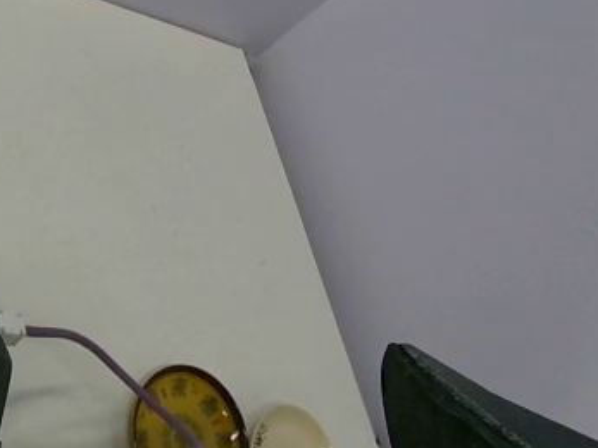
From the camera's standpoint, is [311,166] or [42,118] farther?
[311,166]

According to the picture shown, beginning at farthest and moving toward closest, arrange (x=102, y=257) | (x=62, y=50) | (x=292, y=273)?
(x=292, y=273), (x=62, y=50), (x=102, y=257)

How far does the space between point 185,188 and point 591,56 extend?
0.50 m

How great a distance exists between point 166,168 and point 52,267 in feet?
0.77

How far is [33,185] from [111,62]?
9.34 inches

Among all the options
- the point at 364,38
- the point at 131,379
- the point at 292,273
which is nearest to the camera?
the point at 131,379

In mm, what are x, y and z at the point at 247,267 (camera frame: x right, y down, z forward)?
(-67, 57, 860)

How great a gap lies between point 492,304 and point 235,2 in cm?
54.5

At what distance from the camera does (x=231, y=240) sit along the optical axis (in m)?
0.86

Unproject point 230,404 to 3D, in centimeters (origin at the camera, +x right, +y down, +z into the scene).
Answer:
(-7.4, 19.4, 71.3)

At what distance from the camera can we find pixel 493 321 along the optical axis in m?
0.89

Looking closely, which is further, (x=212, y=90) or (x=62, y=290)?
(x=212, y=90)

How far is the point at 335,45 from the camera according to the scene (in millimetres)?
1046

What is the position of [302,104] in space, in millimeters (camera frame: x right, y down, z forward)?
(3, -185, 1076)

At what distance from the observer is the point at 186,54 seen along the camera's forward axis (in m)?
0.96

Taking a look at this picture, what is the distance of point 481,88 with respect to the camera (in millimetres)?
910

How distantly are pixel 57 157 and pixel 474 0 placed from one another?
1.874 ft

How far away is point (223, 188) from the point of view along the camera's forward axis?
35.14 inches

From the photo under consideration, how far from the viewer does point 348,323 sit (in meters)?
1.01

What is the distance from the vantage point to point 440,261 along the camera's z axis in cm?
93.1

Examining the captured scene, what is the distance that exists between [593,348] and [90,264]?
58.2 cm

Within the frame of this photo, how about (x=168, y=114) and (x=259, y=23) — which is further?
(x=259, y=23)

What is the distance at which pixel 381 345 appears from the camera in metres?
0.98
